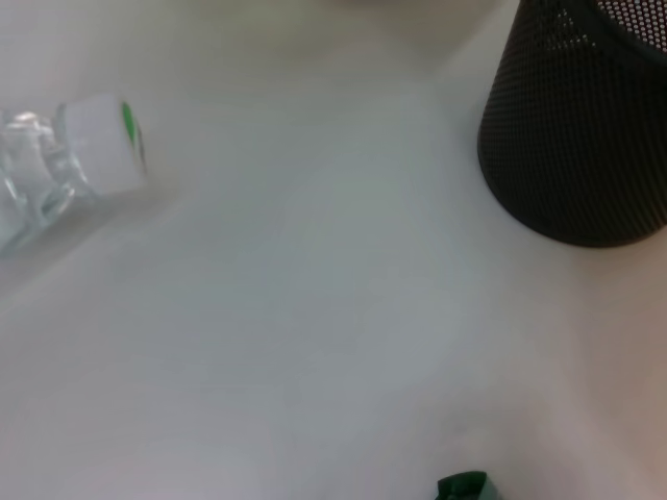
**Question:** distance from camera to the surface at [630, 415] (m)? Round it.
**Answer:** 0.21 meters.

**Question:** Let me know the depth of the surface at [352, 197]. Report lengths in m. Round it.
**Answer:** 0.23 meters.

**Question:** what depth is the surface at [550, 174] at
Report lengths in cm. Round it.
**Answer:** 20 centimeters.

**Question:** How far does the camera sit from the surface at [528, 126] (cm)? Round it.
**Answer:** 19 centimeters.

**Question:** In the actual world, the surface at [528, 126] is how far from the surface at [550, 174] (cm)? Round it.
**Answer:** 2 centimeters.

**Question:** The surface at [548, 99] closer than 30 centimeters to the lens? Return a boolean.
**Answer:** True

